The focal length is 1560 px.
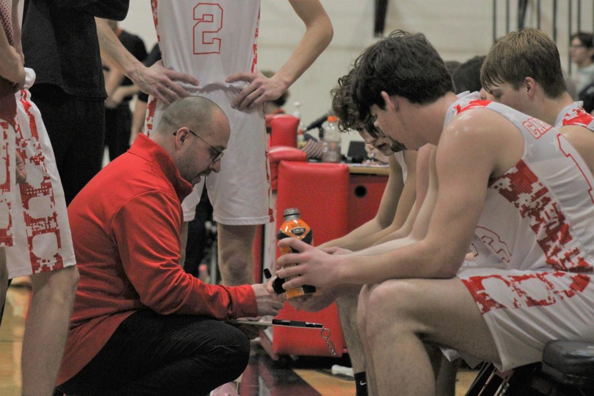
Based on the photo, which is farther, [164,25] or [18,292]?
[18,292]

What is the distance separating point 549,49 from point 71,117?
1.49 m

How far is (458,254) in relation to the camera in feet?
11.5

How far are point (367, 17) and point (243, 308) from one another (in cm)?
1353

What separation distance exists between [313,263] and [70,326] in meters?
0.75

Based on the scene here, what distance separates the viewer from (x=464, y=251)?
3504mm

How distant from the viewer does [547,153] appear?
358cm

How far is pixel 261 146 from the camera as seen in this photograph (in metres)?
5.36

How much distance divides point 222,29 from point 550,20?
13250 millimetres

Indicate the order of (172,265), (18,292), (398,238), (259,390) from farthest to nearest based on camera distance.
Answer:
(18,292) > (259,390) > (398,238) > (172,265)

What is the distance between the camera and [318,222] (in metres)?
6.75

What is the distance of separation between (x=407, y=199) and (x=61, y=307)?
172 cm

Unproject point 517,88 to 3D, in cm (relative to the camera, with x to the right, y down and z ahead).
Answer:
(66, -33, 464)

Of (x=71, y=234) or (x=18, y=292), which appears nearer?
(x=71, y=234)

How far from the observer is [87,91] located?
16.2 ft

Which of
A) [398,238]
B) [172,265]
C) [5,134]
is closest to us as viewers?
[5,134]

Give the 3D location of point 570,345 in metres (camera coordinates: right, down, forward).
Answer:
(0.59, 0.32, 3.35)

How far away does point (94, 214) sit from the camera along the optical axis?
13.7 ft

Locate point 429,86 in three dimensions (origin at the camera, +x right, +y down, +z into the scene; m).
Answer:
(0.32, -0.27, 3.78)

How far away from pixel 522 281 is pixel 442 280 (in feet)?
0.59

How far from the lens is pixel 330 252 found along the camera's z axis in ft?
14.5

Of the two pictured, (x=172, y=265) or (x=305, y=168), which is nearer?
(x=172, y=265)

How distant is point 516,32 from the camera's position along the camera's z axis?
4.76 metres
